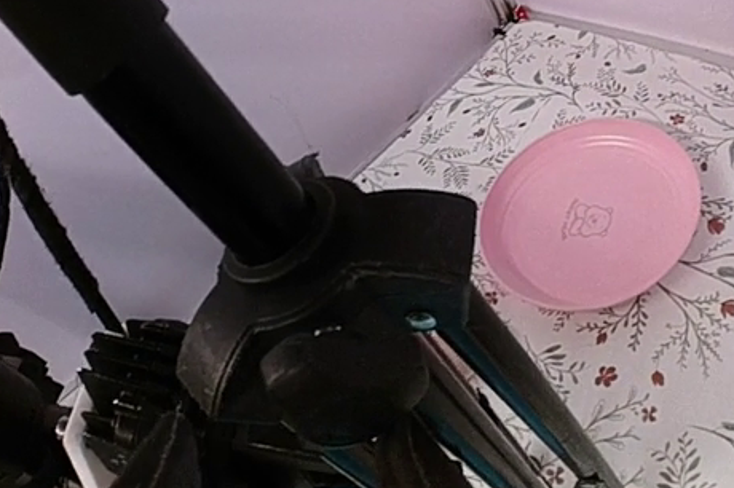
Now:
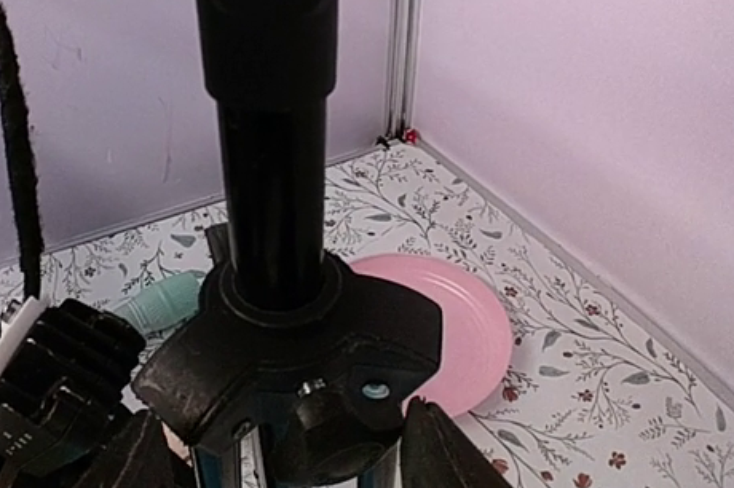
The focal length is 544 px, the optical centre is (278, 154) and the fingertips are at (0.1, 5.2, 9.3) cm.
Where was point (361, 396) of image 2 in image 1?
[403, 329]
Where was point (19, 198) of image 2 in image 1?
[67, 265]
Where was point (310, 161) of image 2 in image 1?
[205, 100]
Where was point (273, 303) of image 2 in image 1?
[263, 256]
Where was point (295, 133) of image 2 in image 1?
[147, 82]
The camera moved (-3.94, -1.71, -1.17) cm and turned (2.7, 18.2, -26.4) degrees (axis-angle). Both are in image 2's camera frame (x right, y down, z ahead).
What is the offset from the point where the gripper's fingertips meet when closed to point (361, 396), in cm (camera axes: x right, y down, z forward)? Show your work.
Same point in image 1: (403, 329)
Lens distortion: large, but it has little effect on this depth
With the camera's turn undone = (403, 329) rotated by (-2.7, -18.2, 26.4) degrees = (136, 356)
Disparity in x = 136 - 361 = -225 px
Pixels from centre = 136 - 278 = -142 px
Depth = (focal length × move right - pixels from centre × move ahead) / disparity = (544 × (-3.94) - (-142) × (-1.17)) / (-225) = (-2143.36 - 166.14) / (-225) = -2309.5 / (-225) = 10.3 cm
Right of the camera ≈ 1.7 cm
Down from the camera ≈ 5.0 cm
Offset = (right, down, depth) - fingertips = (1.7, 5.0, 10.3) - (0.1, 5.2, 9.3) = (1.6, -0.2, 1.0) cm
Between the fingers? maybe
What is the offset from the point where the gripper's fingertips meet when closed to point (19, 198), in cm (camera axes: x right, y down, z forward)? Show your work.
Same point in image 1: (67, 265)
Lens distortion: large, but it has little effect on this depth
With the camera's turn undone = (67, 265) rotated by (-2.7, -18.2, 26.4) degrees = (-209, 143)
Disparity in x = -209 - 19 = -228 px
Pixels from centre = -209 - 278 = -487 px
Depth = (focal length × move right - pixels from centre × move ahead) / disparity = (544 × (-3.94) - (-487) × (-1.17)) / (-228) = (-2143.36 - 569.79) / (-228) = -2713.15 / (-228) = 11.9 cm
Right of the camera ≈ -6.1 cm
Down from the camera ≈ 1.0 cm
Offset = (right, down, depth) - fingertips = (-6.1, 1.0, 11.9) - (0.1, 5.2, 9.3) = (-6.2, -4.2, 2.6) cm
Between the fingers? no
